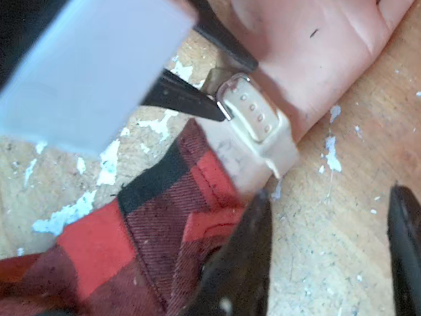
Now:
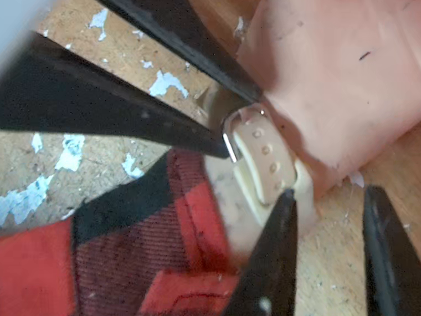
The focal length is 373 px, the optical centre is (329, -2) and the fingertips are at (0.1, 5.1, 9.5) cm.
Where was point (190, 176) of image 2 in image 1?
[197, 150]
